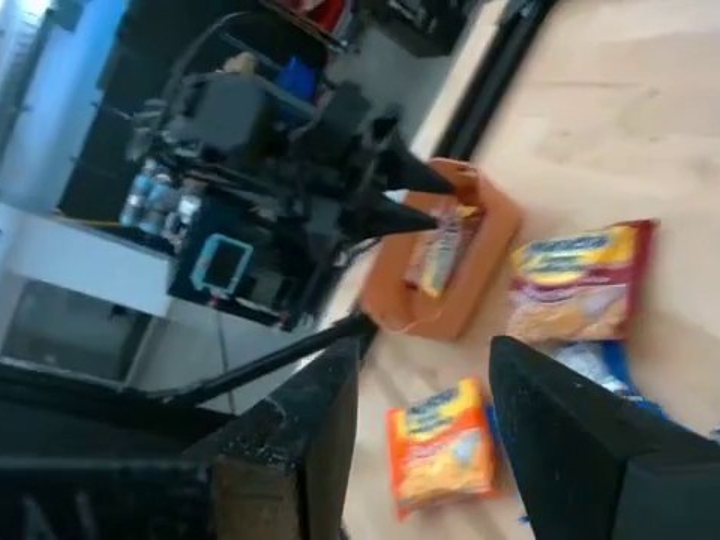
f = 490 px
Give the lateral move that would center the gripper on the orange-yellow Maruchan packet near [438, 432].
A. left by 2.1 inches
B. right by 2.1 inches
B.
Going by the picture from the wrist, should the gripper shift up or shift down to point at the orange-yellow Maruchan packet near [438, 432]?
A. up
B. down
B.
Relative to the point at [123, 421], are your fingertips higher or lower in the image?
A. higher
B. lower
A.
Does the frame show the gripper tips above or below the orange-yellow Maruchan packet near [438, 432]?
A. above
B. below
A.
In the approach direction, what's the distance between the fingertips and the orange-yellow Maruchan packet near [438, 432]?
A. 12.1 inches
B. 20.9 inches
A.
